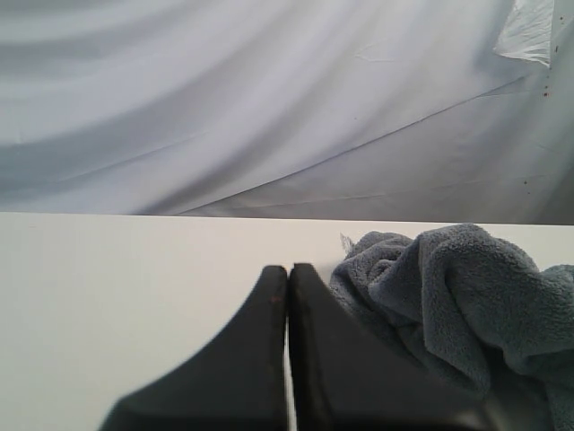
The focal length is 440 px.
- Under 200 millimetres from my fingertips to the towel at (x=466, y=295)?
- Yes.
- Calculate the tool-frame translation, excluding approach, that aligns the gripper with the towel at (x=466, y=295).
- Right: 91 millimetres, down: 56 millimetres.
